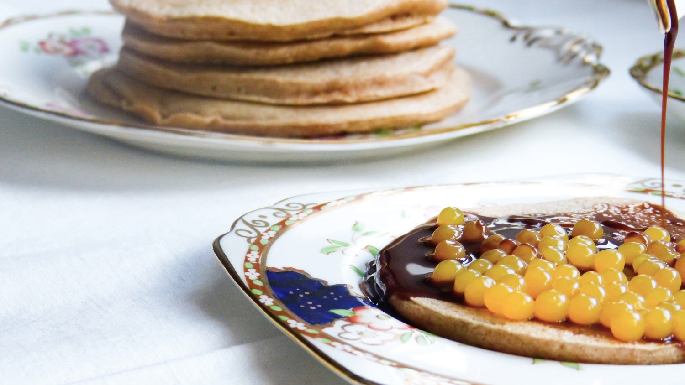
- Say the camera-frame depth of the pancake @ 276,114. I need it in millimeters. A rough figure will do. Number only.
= 345
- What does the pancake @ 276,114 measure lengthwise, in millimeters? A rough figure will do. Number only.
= 120
